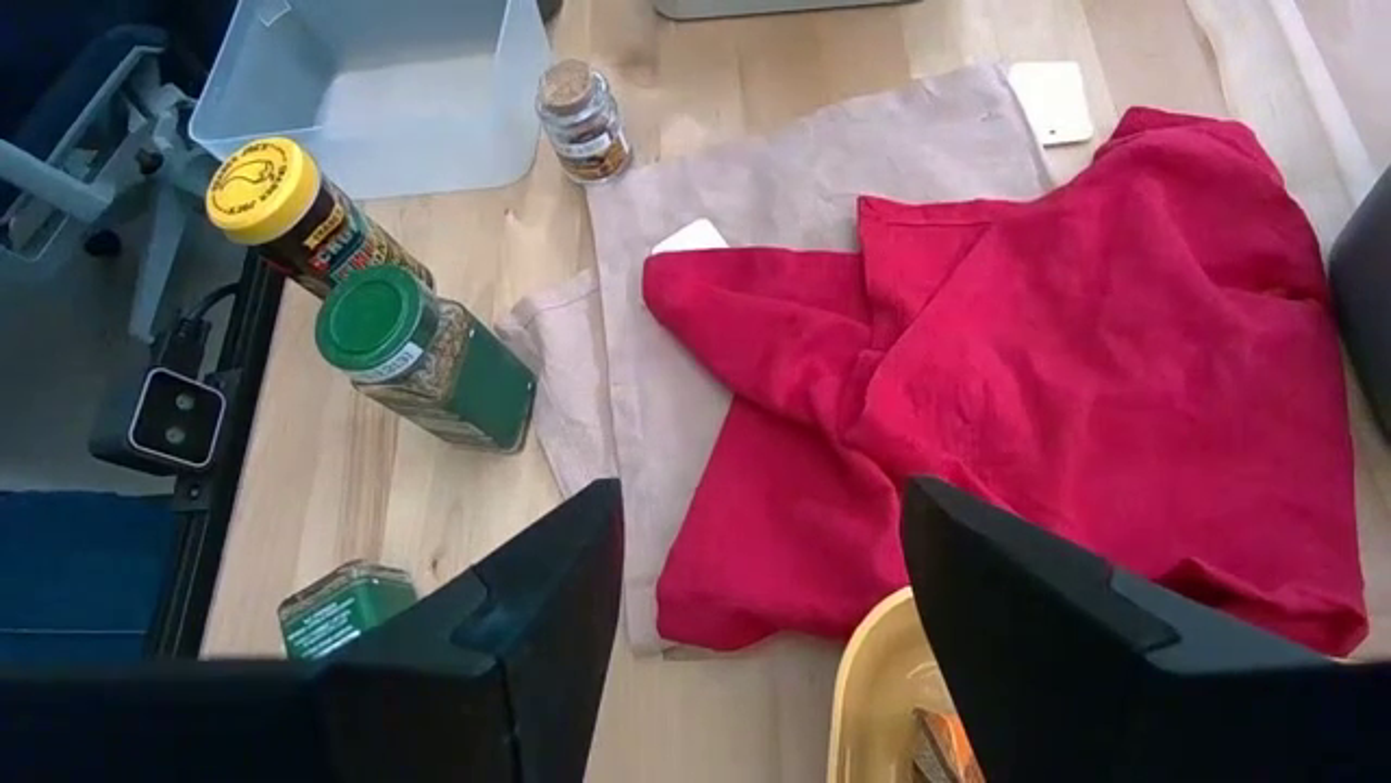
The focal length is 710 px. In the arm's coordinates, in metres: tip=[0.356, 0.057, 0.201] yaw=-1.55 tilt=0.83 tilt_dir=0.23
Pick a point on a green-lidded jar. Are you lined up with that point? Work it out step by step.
Green-lidded jar: pixel (414, 346)
Spot straight below the gripper: (824, 635)
Offset right in the picture ≈ -0.140 m
Offset up in the picture ≈ 0.098 m
Picture right, in the arm's axes = (cos(yaw), sin(yaw)) = (cos(-1.55), sin(-1.55)) = (0.021, -1.000)
Picture up, in the arm's axes = (-sin(yaw), cos(yaw)) = (1.000, 0.021)
Move = offset right · picture right + offset up · picture up = -0.140 · (0.021, -1.000) + 0.098 · (1.000, 0.021) = (0.095, 0.142) m
Target = tip + move = (0.356, 0.057) + (0.095, 0.142) = (0.451, 0.199) m
Distance to move = √(0.095² + 0.142²) = 0.171 m
Lined up (within 0.02 m)? 0.171 ≥ 0.02, so no
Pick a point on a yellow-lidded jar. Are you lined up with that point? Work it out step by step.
Yellow-lidded jar: pixel (285, 207)
Spot straight below the gripper: (824, 635)
Offset right in the picture ≈ -0.209 m
Offset up in the picture ≈ 0.168 m
Picture right, in the arm's axes = (cos(yaw), sin(yaw)) = (cos(-1.55), sin(-1.55)) = (0.021, -1.000)
Picture up, in the arm's axes = (-sin(yaw), cos(yaw)) = (1.000, 0.021)
Move = offset right · picture right + offset up · picture up = -0.209 · (0.021, -1.000) + 0.168 · (1.000, 0.021) = (0.164, 0.213) m
Target = tip + move = (0.356, 0.057) + (0.164, 0.213) = (0.520, 0.270) m
Distance to move = √(0.164² + 0.213²) = 0.269 m
Lined up (within 0.02 m)? 0.269 ≥ 0.02, so no
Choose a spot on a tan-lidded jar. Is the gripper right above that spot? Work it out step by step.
Tan-lidded jar: pixel (579, 109)
Spot straight below the gripper: (824, 635)
Offset right in the picture ≈ -0.102 m
Offset up in the picture ≈ 0.252 m
Picture right, in the arm's axes = (cos(yaw), sin(yaw)) = (cos(-1.55), sin(-1.55)) = (0.021, -1.000)
Picture up, in the arm's axes = (-sin(yaw), cos(yaw)) = (1.000, 0.021)
Move = offset right · picture right + offset up · picture up = -0.102 · (0.021, -1.000) + 0.252 · (1.000, 0.021) = (0.250, 0.107) m
Target = tip + move = (0.356, 0.057) + (0.250, 0.107) = (0.606, 0.164) m
Distance to move = √(0.250² + 0.107²) = 0.272 m
Lined up (within 0.02 m)? 0.272 ≥ 0.02, so no
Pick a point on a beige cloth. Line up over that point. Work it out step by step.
Beige cloth: pixel (718, 196)
Spot straight below the gripper: (824, 635)
Offset right in the picture ≈ -0.040 m
Offset up in the picture ≈ 0.227 m
Picture right, in the arm's axes = (cos(yaw), sin(yaw)) = (cos(-1.55), sin(-1.55)) = (0.021, -1.000)
Picture up, in the arm's axes = (-sin(yaw), cos(yaw)) = (1.000, 0.021)
Move = offset right · picture right + offset up · picture up = -0.040 · (0.021, -1.000) + 0.227 · (1.000, 0.021) = (0.226, 0.045) m
Target = tip + move = (0.356, 0.057) + (0.226, 0.045) = (0.582, 0.102) m
Distance to move = √(0.226² + 0.045²) = 0.230 m
Lined up before moving (within 0.02 m)? 0.230 ≥ 0.02, so no
